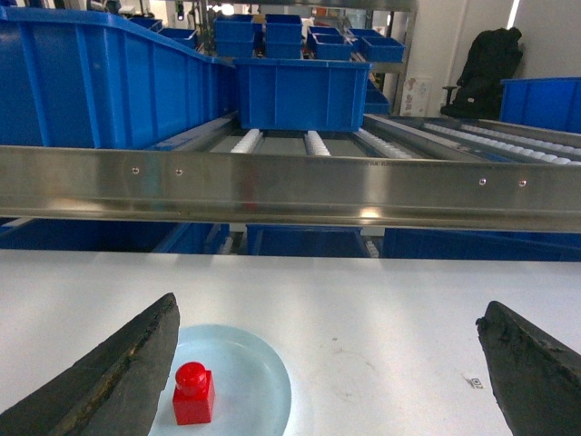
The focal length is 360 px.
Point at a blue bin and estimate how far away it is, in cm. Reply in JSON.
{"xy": [283, 94], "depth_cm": 93.2}
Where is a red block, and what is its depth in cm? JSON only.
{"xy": [194, 394], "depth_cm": 31.7}
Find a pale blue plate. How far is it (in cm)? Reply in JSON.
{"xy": [249, 371], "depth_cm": 38.8}
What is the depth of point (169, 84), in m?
0.660
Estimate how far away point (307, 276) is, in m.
0.547
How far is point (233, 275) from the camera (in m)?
0.540
